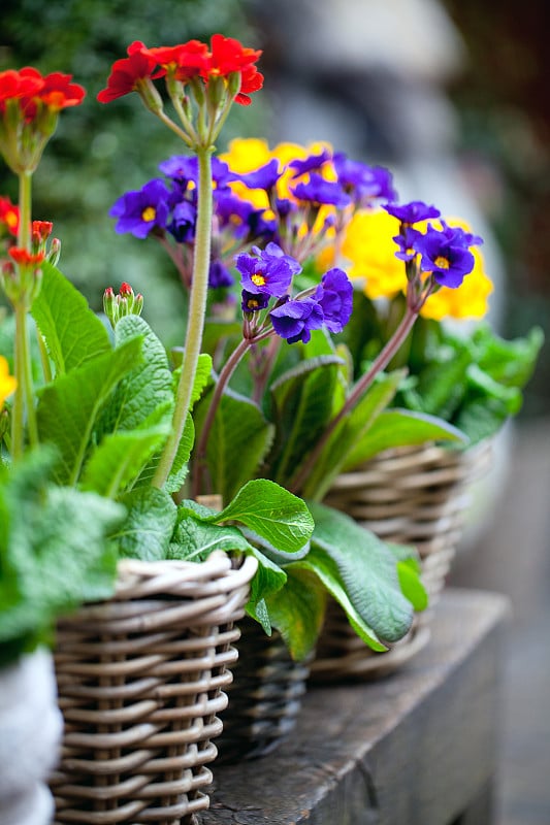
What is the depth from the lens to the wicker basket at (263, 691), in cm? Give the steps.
Opposite edges: (251, 619), (222, 763)
Real span parallel to the image plane ≈ 8.1 cm
Span in pixels = √((251 - 222)² + (763 - 619)²) = 147 px
Focal length ≈ 2160 px
Depth = focal length × real span / span in pixels = 2160 × 8.1 / 147 = 119.0 cm
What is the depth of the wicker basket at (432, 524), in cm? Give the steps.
Opposite edges: (420, 447), (338, 681)
Real span parallel to the image plane ≈ 15.1 cm
Span in pixels = √((420 - 338)² + (681 - 447)²) = 248 px
Depth = focal length × real span / span in pixels = 2160 × 15.1 / 248 = 131.5 cm
